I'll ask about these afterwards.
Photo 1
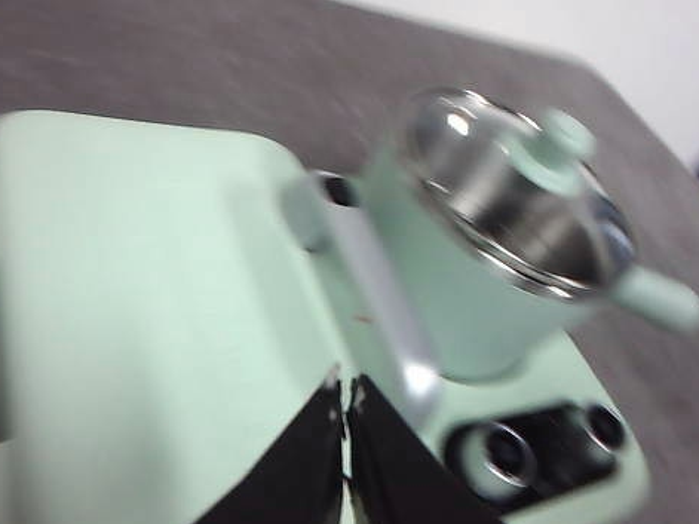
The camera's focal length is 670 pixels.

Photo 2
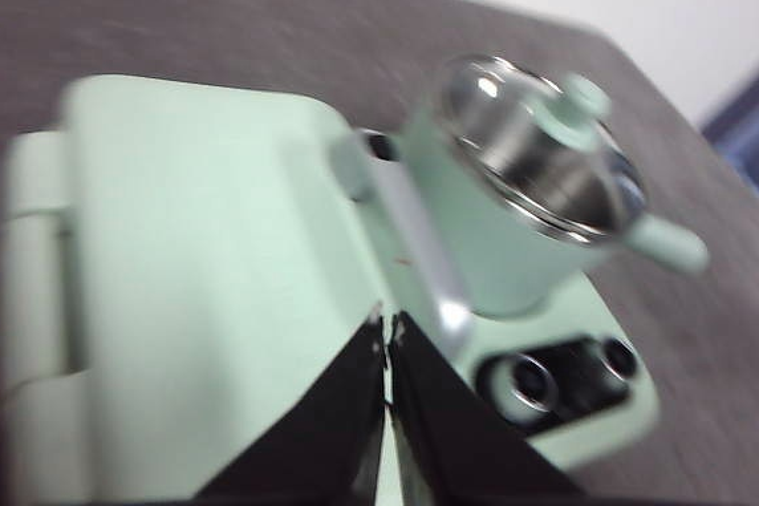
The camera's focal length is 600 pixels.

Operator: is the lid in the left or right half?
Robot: right
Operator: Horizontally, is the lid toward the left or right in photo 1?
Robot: right
